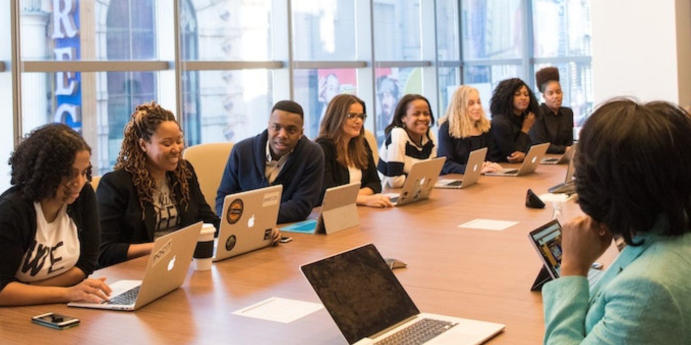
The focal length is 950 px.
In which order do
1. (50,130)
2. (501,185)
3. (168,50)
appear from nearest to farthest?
(50,130) < (501,185) < (168,50)

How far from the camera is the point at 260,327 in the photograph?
2423 mm

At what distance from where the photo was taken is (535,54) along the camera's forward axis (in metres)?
10.4

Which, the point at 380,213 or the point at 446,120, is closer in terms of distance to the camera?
the point at 380,213

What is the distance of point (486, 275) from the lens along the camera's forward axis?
298cm

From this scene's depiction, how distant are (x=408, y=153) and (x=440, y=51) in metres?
4.67

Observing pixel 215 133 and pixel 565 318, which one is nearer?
pixel 565 318

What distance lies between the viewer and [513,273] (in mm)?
3004

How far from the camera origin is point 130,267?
3.20 meters

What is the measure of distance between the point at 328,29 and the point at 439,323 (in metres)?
6.39

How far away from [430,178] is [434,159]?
0.10m

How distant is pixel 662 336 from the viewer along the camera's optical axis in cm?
157

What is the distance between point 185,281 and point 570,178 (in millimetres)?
1500

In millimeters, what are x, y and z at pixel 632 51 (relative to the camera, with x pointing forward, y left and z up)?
(9189, -2746, 1159)

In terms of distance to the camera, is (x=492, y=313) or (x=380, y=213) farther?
(x=380, y=213)

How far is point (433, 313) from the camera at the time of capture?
8.18ft

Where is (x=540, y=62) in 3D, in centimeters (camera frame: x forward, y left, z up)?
(1041, -212, 120)

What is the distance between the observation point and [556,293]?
1.79 meters

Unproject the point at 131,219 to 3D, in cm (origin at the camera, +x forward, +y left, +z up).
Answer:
(352, 80, -18)

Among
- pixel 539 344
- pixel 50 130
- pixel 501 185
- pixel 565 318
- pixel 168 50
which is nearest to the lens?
pixel 565 318

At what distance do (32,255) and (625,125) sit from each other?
1888 mm

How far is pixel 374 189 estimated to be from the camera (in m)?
5.34

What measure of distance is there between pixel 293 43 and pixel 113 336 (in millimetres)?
5787
